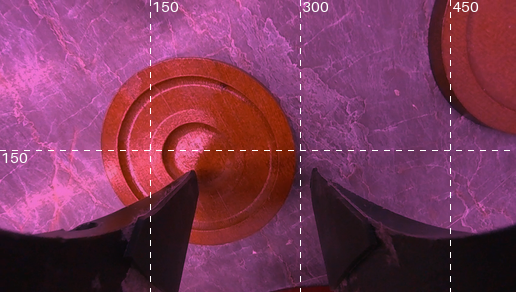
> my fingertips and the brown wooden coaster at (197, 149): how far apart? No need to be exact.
Approx. 36 mm.
